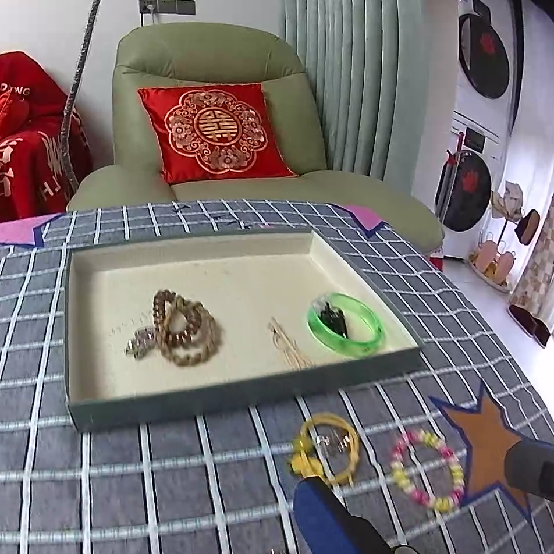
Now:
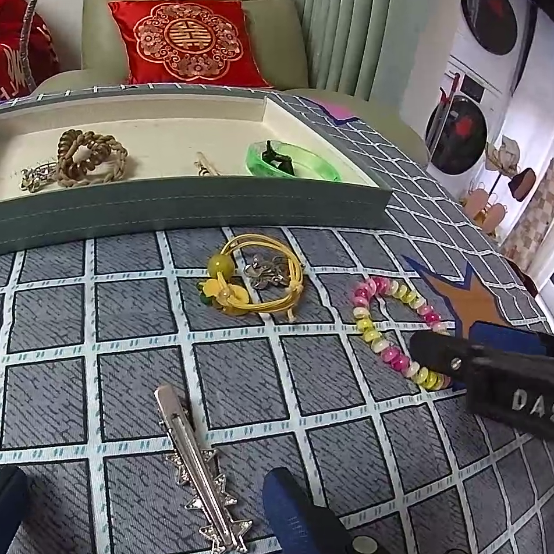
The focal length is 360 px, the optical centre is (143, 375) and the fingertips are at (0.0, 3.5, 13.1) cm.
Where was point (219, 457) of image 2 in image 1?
out of view
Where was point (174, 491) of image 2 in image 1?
out of view
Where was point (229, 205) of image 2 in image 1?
[301, 379]
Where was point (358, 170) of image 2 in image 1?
[395, 318]
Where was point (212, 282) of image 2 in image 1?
[298, 459]
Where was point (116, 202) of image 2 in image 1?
[226, 394]
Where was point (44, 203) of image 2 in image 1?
[172, 397]
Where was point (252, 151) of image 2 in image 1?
[312, 310]
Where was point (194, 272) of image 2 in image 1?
[283, 447]
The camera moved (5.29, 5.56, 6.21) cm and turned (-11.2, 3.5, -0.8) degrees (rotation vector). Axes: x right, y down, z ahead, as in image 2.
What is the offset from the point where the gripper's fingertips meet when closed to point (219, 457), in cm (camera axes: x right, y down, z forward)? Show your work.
Match in image 1: out of view, so can't triangulate
Estimated depth: about 12.4 cm
Right of the camera = (x - centre x) * depth / focal length = (219 - 143) * 12.4 / 360 = 2.6 cm
Down from the camera = (y - centre y) * depth / focal length = (457 - 375) * 12.4 / 360 = 2.8 cm
Offset = (right, down, depth) - fingertips = (2.6, 2.8, 12.4) - (0.0, 3.5, 13.1) = (2.6, -0.7, -0.7) cm
Between the fingers? maybe
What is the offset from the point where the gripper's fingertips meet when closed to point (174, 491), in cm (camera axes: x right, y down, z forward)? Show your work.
Match in image 1: out of view, so can't triangulate
Estimated depth: about 11.8 cm
Right of the camera: about 1.0 cm
Down from the camera: about 4.0 cm
Offset = (right, down, depth) - fingertips = (1.0, 4.0, 11.8) - (0.0, 3.5, 13.1) = (1.0, 0.5, -1.3) cm
Between the fingers? yes
